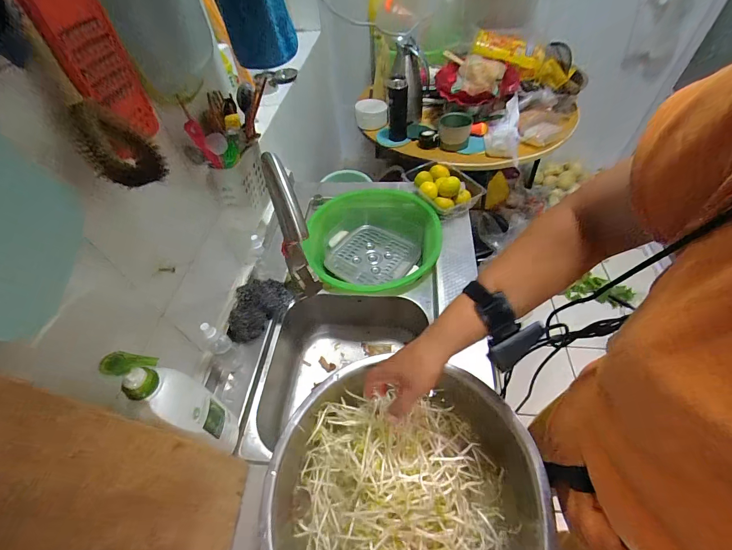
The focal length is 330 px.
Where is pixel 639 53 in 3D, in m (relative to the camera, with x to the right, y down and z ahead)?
(1.019, -0.821, 1.227)

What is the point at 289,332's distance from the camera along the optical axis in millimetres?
846

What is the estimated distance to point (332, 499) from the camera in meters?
0.476

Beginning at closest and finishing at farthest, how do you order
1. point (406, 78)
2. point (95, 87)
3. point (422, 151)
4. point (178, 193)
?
1. point (95, 87)
2. point (178, 193)
3. point (406, 78)
4. point (422, 151)

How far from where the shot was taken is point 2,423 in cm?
25.7

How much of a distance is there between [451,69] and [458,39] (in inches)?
6.93

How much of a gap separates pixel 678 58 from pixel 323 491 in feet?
6.302

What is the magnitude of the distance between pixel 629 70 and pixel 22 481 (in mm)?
1888

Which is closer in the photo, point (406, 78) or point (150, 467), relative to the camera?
point (150, 467)

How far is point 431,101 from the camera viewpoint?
108.5 cm

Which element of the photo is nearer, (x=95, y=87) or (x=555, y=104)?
(x=95, y=87)

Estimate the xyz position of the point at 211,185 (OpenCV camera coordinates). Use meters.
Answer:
(-0.287, -0.165, 0.612)

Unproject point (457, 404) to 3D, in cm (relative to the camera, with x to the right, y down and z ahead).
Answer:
(14.9, 21.0, 53.6)

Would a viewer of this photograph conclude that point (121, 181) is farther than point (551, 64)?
No

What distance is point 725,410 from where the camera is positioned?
0.661 feet

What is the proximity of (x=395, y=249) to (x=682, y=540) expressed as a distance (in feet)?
2.468

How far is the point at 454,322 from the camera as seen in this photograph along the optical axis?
391mm

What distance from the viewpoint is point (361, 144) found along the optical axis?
163.2 centimetres

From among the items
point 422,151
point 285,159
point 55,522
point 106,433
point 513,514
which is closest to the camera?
point 55,522

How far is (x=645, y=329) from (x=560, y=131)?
0.960 meters

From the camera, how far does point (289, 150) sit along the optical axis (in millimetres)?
1530

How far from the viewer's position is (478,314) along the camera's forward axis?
1.257 feet

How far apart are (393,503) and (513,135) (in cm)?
93.0
